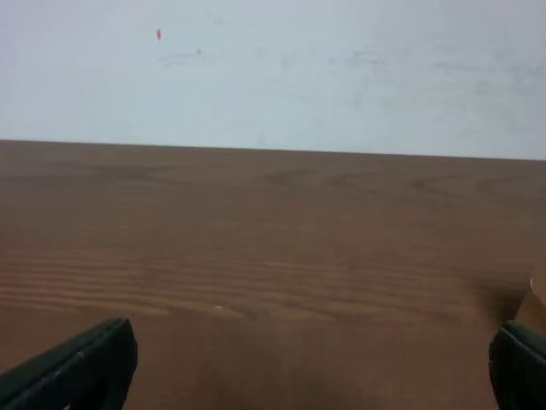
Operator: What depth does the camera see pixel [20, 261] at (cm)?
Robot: 40 cm
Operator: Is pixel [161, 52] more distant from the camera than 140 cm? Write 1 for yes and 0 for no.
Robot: 0
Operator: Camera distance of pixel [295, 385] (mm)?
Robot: 267 mm
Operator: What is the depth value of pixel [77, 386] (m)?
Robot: 0.08 m
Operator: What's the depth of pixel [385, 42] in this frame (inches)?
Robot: 21 in
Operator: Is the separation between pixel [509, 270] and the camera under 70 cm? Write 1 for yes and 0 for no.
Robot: 1
